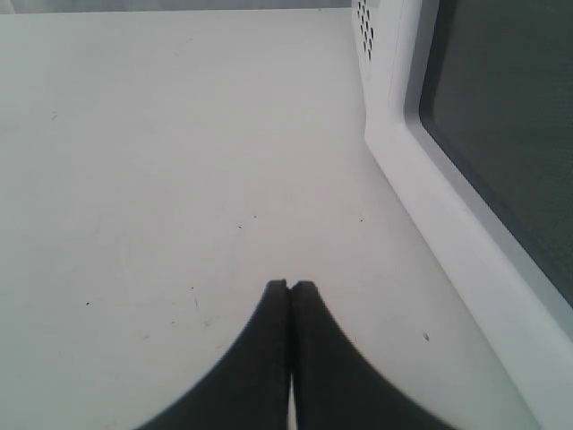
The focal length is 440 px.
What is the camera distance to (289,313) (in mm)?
96

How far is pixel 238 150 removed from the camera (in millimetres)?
387

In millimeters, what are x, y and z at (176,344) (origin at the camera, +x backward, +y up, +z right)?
(-245, -83, -60)

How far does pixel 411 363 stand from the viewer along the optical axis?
234 millimetres

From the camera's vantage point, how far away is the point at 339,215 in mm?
322

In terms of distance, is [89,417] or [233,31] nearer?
[89,417]

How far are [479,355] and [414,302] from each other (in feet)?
0.141

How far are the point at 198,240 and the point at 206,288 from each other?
0.141 feet

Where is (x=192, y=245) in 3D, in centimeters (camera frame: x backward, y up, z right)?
(-30.3, -3.4, -6.4)

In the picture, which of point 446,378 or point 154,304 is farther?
point 154,304

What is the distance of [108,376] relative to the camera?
232 millimetres

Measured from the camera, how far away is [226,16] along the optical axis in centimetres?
63.6

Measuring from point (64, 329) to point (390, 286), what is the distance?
0.193 m

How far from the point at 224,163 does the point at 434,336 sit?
21.4 cm

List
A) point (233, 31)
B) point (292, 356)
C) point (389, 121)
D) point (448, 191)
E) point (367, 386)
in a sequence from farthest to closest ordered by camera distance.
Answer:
point (233, 31), point (389, 121), point (448, 191), point (292, 356), point (367, 386)

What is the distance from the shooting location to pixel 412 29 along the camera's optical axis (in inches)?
10.69

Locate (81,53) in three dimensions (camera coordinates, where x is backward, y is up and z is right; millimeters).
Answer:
(-552, 176, -252)

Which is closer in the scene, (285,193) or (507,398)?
(507,398)

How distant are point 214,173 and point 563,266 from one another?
25.4cm

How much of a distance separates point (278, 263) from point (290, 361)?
0.648 feet

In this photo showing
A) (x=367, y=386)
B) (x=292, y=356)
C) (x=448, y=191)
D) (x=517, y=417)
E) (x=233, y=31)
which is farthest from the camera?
(x=233, y=31)

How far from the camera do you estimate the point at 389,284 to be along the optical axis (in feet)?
0.901

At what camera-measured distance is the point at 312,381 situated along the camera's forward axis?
2.84 inches
